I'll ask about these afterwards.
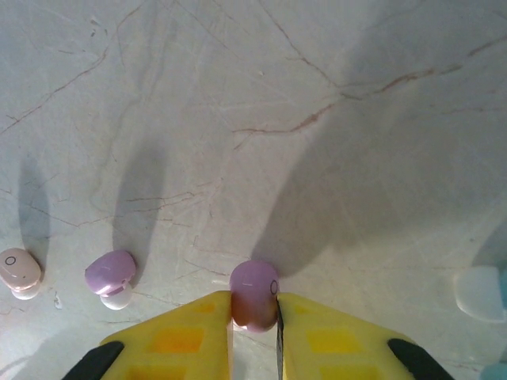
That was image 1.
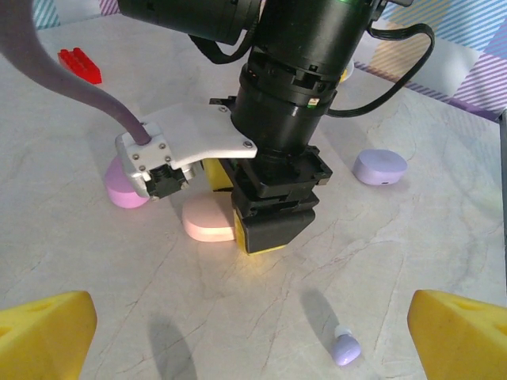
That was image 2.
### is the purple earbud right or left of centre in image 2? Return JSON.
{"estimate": "right"}

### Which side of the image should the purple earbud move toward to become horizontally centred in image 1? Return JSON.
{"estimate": "right"}

